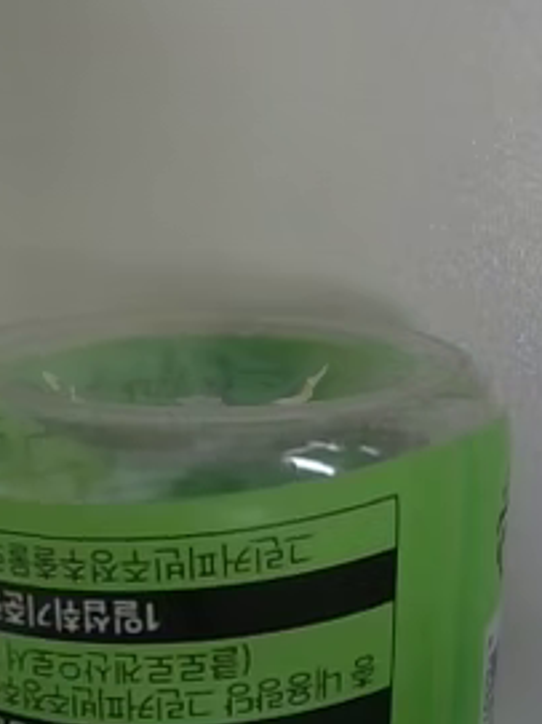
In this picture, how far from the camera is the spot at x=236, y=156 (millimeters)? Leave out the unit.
138
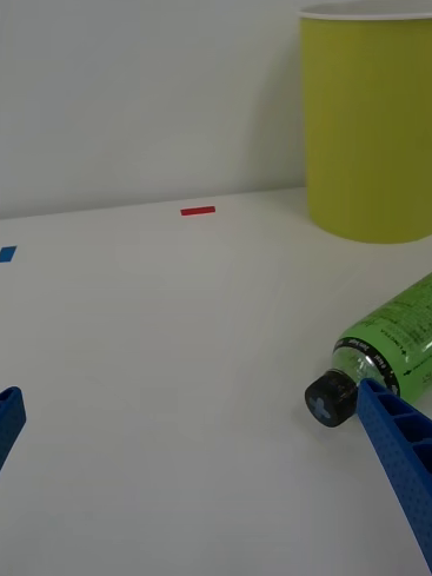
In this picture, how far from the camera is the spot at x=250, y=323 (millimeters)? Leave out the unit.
422
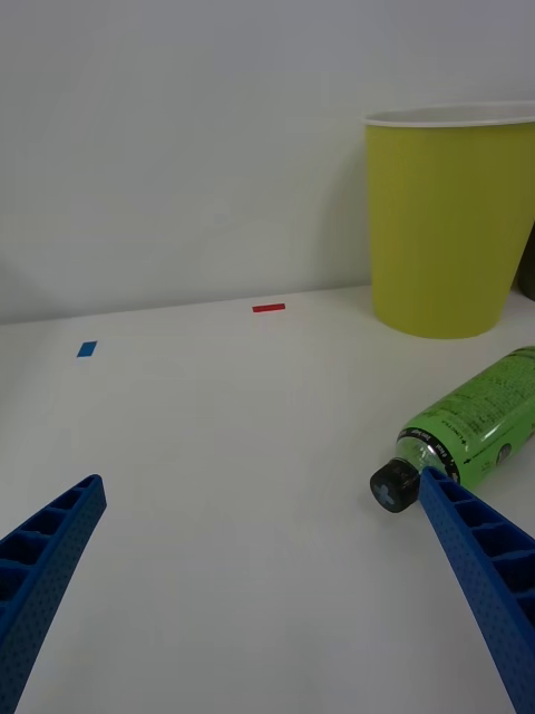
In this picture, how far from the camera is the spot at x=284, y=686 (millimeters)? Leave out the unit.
229
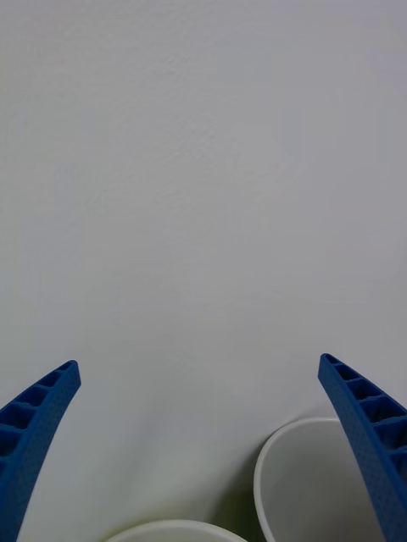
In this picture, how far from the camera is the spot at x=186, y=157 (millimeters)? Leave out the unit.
209
